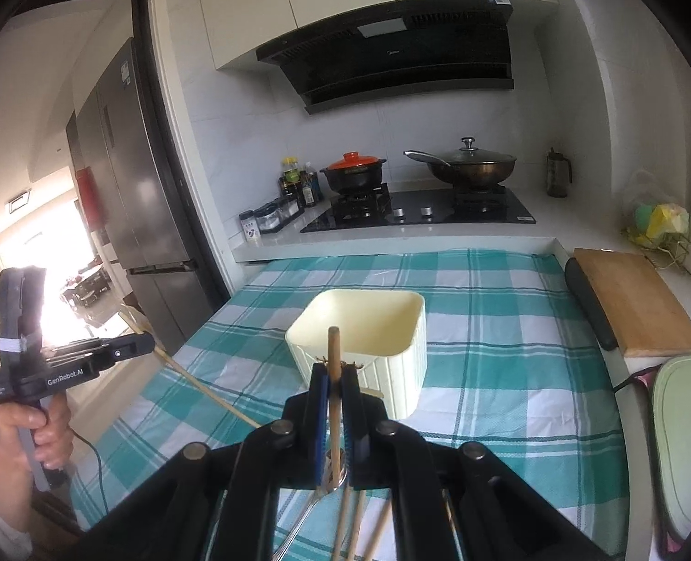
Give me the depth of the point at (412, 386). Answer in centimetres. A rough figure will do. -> 32 centimetres
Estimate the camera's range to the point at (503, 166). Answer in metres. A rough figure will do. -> 0.72 metres
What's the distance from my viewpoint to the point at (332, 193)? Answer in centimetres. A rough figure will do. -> 134 centimetres
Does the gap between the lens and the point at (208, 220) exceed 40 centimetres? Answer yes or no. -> yes
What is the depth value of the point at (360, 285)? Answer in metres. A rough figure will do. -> 0.67 metres
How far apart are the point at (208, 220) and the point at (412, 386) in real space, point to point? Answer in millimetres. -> 838 millimetres
